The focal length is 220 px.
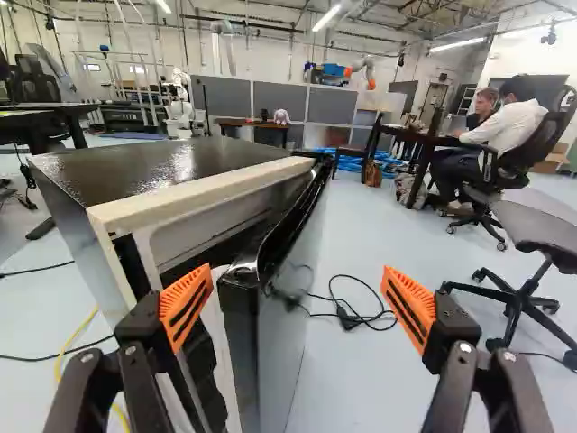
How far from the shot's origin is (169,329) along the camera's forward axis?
12.1 centimetres

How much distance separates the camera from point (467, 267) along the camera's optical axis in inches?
61.00

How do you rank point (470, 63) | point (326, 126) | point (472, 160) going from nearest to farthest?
point (472, 160) < point (326, 126) < point (470, 63)

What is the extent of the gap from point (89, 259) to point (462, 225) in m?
2.538

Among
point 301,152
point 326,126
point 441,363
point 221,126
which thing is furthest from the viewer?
point 326,126

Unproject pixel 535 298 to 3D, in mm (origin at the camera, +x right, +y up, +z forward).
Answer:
(1296, -403, 1135)

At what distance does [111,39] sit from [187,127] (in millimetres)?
4846

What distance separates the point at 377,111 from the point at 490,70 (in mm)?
4587

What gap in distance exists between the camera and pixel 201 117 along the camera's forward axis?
293.4 centimetres

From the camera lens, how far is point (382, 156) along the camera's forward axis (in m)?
3.620

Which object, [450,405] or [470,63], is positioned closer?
[450,405]

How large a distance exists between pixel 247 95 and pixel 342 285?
3.034m

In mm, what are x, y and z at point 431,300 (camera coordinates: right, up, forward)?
(83, -47, 133)

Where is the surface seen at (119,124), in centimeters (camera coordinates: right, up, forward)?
(-386.3, 217.7, 461.6)

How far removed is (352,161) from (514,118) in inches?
84.18

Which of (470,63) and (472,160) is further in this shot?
(470,63)

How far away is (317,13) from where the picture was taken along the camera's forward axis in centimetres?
595.2

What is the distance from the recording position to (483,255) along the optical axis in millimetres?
1698

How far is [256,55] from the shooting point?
616.5 centimetres

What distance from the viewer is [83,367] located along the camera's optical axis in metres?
0.094

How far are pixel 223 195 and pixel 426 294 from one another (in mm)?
290

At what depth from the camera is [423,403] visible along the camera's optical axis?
2.585 ft

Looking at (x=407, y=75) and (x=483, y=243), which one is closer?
(x=483, y=243)
